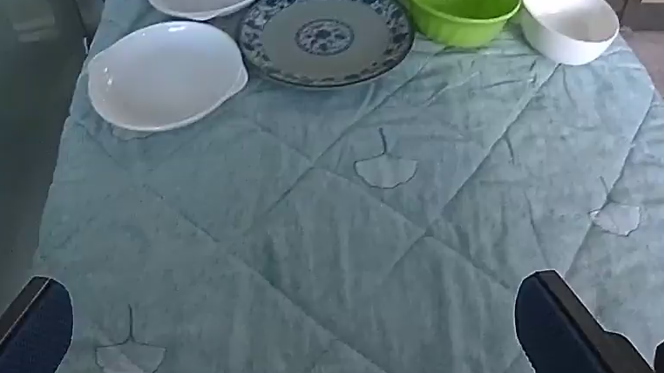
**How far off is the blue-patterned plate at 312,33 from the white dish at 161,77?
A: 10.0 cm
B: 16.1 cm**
B: 16.1 cm

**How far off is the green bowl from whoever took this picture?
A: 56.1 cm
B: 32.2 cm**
A: 56.1 cm

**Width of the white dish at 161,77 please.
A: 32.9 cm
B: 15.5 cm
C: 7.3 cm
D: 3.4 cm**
B: 15.5 cm

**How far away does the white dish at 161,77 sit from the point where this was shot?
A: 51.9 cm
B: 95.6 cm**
A: 51.9 cm

